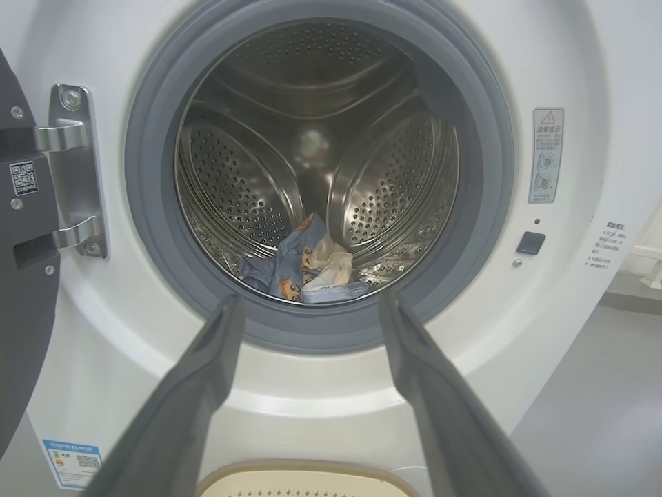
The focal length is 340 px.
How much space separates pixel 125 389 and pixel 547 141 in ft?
1.549

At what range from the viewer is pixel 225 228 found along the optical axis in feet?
2.142

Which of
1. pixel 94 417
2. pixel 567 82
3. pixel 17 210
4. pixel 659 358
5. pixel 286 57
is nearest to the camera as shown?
pixel 17 210

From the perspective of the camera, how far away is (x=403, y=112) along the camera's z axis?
0.587 meters

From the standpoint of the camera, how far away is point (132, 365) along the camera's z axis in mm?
328

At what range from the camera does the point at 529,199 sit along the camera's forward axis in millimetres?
309

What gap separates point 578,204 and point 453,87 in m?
0.159

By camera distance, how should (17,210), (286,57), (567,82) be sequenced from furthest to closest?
(286,57)
(567,82)
(17,210)

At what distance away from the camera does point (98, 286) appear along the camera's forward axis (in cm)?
30.7

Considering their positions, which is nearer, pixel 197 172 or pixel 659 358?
pixel 197 172

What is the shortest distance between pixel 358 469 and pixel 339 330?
0.206m

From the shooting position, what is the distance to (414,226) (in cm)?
64.2

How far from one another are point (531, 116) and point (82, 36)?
0.342m

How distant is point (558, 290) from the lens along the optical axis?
0.332 m

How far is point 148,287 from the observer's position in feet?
1.031

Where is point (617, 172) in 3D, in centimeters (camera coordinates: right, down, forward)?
(24.2, -6.4, 28.4)

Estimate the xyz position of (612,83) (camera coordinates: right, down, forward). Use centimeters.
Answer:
(21.1, -12.4, 25.4)

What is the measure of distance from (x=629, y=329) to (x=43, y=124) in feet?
5.551

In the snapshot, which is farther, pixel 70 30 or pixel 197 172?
pixel 197 172

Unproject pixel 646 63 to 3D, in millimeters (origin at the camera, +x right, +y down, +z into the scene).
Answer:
(235, -139, 249)

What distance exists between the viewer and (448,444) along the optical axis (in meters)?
0.060

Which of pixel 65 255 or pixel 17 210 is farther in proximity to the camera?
pixel 65 255

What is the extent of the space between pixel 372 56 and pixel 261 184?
28.8cm
